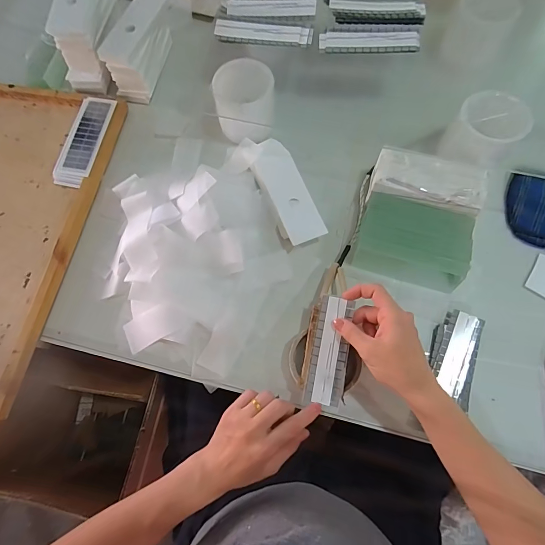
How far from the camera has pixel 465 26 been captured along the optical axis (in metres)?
0.562

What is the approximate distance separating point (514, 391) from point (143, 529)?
0.460 meters

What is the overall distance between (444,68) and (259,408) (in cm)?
62.7

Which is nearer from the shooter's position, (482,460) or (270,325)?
(482,460)

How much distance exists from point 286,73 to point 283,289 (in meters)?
0.394

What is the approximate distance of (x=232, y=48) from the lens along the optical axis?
628 mm

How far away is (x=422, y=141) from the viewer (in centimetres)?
55.9

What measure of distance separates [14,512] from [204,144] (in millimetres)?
1395

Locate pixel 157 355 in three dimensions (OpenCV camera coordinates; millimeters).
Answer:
(-151, 108, 459)

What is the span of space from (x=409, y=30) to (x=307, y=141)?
0.203 meters

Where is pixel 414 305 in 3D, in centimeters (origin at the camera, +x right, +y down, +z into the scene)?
(19.2, 4.5, 47.3)

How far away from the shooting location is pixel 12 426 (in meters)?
0.667

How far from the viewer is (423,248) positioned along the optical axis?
47.4 cm

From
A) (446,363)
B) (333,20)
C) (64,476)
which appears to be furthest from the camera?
(64,476)

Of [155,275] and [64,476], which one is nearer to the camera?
[155,275]

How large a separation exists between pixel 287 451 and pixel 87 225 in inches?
16.81

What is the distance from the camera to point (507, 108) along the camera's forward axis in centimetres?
46.2

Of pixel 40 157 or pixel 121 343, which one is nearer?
pixel 121 343

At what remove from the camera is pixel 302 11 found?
521 mm

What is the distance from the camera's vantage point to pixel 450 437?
0.334 m

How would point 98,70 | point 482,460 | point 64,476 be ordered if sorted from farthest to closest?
point 64,476, point 98,70, point 482,460

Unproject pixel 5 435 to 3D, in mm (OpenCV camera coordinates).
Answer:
(-505, 309, 661)

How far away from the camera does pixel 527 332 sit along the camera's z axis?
18.12 inches
